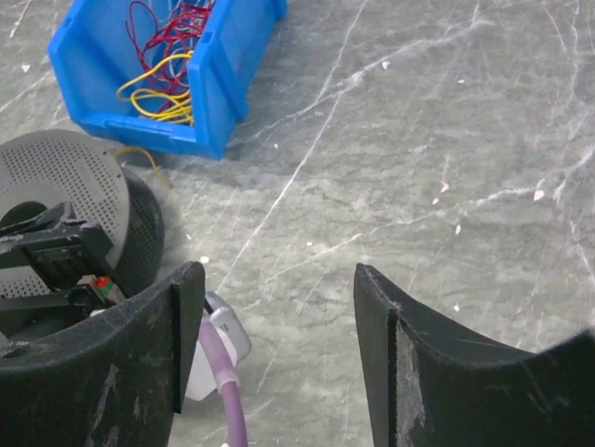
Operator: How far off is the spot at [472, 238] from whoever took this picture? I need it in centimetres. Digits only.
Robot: 36.7
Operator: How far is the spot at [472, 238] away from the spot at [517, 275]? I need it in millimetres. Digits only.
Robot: 45
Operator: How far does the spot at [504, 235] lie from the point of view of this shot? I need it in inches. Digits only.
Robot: 14.3
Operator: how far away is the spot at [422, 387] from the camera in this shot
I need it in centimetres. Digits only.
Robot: 6.9
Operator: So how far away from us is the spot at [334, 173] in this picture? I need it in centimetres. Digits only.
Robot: 41.1
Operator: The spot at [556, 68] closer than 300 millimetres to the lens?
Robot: No.
